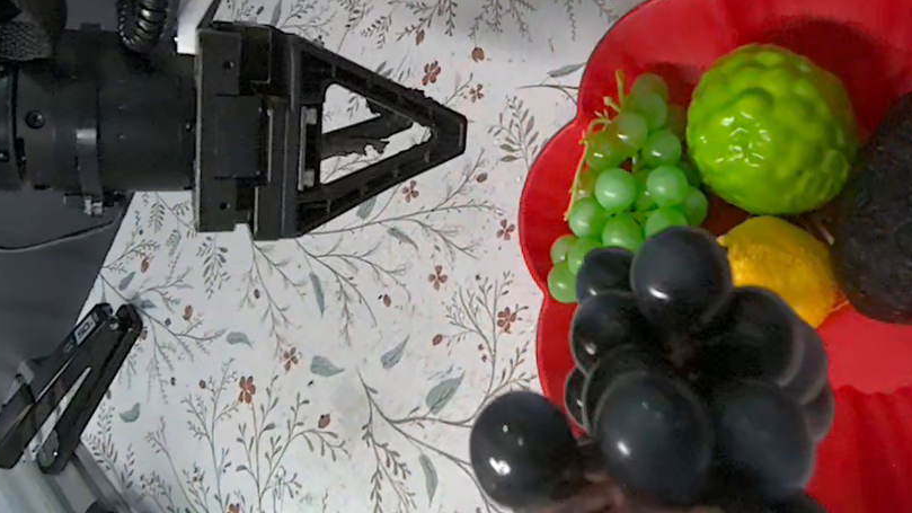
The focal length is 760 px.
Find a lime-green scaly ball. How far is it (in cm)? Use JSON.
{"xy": [769, 130], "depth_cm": 31.2}
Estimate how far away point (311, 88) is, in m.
0.261
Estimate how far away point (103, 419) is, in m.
0.631
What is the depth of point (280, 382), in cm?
52.8
